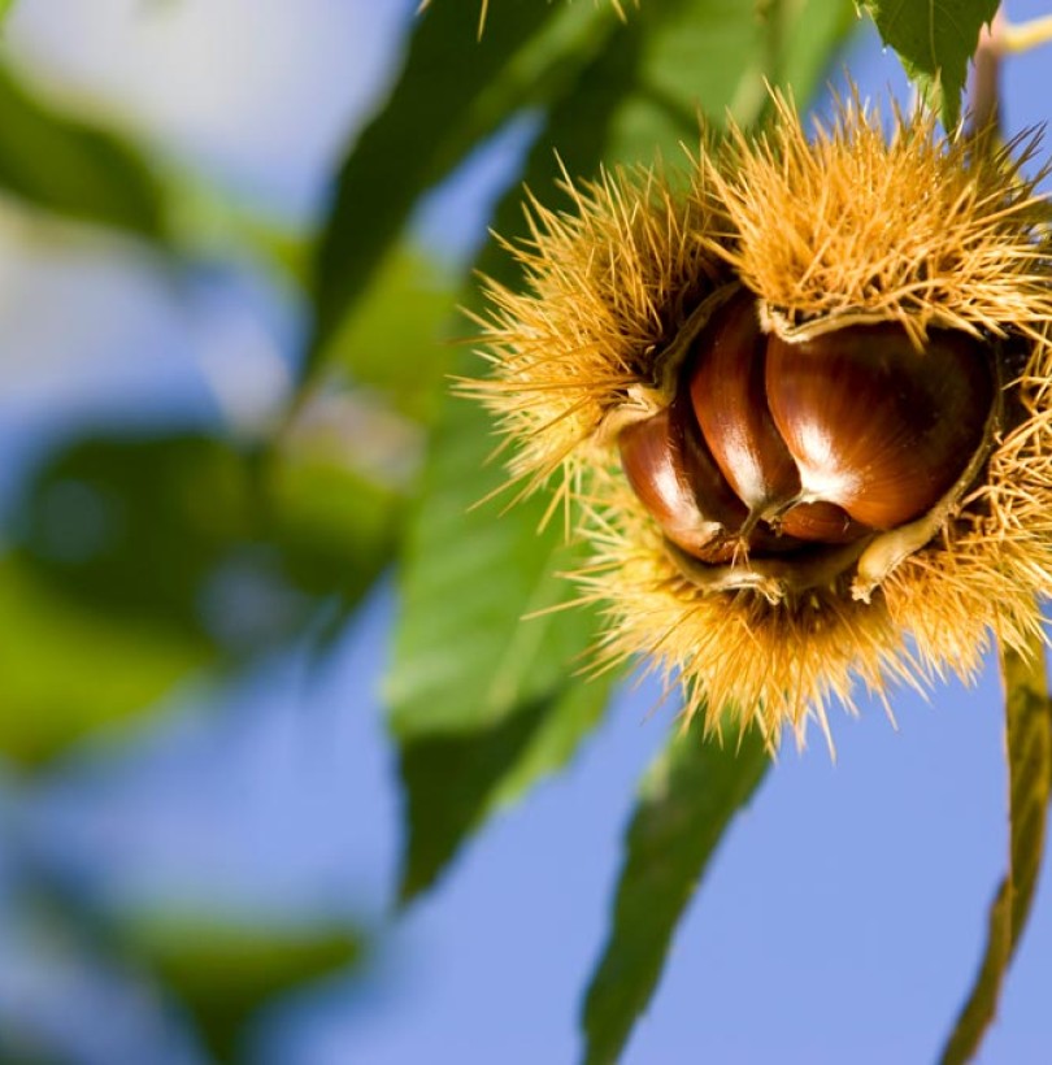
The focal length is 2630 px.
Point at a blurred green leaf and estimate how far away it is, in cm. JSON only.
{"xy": [485, 595], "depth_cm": 37.2}
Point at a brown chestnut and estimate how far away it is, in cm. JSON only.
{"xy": [742, 409], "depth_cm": 31.9}
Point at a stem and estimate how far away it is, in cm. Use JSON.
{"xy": [989, 77], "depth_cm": 31.6}
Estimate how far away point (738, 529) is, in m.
0.325
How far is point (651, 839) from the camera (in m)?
0.342
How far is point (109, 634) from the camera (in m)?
0.497
